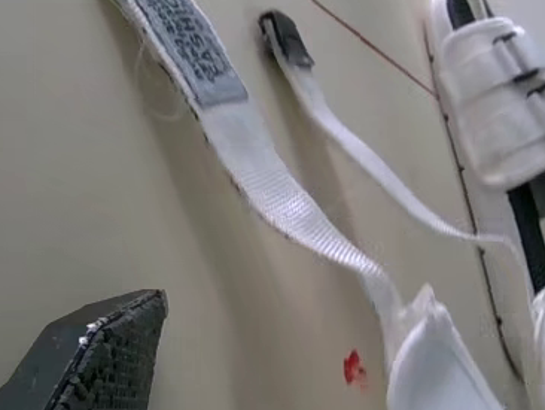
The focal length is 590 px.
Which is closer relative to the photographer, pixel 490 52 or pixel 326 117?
pixel 326 117

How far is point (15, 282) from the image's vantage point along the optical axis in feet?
0.281

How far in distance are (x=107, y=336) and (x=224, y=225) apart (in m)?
0.055

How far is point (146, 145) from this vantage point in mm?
119

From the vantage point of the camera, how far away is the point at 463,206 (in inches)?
13.41

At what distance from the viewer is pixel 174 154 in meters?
0.125

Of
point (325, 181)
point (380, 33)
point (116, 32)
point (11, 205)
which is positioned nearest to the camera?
point (11, 205)

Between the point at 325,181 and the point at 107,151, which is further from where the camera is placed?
the point at 325,181

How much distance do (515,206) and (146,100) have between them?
0.281m

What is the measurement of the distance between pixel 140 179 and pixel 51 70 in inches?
0.94

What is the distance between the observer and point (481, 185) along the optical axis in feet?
1.133

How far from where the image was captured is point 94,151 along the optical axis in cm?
10.8

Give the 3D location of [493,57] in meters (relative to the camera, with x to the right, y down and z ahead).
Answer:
(0.134, -0.089, 0.355)

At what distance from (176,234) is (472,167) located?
0.888ft

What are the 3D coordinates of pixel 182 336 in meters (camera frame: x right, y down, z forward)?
(-0.017, 0.025, 0.110)

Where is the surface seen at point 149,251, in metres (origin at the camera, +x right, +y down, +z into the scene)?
(-0.023, 0.009, 0.111)

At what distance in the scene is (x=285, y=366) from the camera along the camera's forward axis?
0.436 feet

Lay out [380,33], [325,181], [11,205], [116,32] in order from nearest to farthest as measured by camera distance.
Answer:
[11,205] → [116,32] → [325,181] → [380,33]

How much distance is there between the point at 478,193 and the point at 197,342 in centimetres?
27.3

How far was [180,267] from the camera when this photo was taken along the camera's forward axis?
0.116 metres

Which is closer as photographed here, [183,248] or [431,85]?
[183,248]

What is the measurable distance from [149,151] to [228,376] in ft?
0.156

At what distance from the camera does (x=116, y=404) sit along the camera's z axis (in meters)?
0.077
